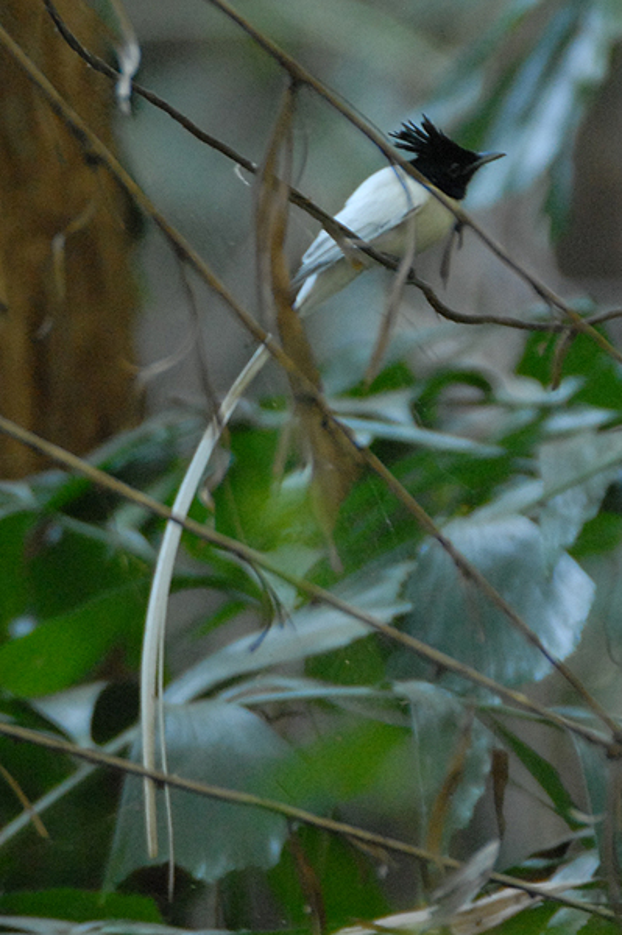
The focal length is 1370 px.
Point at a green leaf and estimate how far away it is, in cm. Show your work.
Position in the image: (301, 631)
Edge pixels: (167, 697), (410, 569)
Size in pixels = sqrt((410 - 167)^2 + (697 - 569)^2) = 275 px
True size ≈ 15.5 cm
Depth = focal length * true size / size in pixels = 1370 * 15.5 / 275 = 77.2 cm
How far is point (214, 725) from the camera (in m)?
0.749
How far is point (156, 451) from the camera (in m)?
1.034
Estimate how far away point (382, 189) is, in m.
0.636
